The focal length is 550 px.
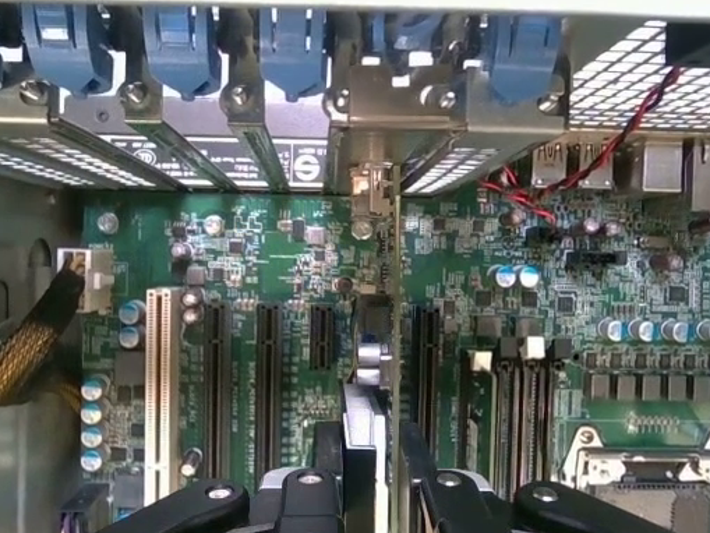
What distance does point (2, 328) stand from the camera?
16.9 centimetres

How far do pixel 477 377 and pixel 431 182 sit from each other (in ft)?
0.284

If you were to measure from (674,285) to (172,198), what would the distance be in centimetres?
20.5

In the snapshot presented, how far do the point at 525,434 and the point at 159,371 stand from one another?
145 mm

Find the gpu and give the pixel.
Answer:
[371,349]

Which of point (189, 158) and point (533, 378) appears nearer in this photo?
point (189, 158)

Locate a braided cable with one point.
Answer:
(27,349)

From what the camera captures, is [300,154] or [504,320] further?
[504,320]

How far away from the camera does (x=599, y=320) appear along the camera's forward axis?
0.226 m

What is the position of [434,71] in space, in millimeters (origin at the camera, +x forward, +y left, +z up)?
(110, -16, 38)

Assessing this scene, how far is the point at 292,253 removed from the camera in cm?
21.7

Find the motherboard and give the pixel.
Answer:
(255,239)

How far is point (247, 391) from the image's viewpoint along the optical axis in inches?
8.46

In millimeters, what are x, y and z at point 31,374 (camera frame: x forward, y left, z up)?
(148, 91, -30)

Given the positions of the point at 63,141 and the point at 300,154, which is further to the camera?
the point at 300,154

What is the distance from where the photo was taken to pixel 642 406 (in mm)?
227

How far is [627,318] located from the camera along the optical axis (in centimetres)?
22.7

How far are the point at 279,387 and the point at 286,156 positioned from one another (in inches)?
3.92

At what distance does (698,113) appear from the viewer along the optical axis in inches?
6.71

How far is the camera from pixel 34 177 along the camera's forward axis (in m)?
0.174
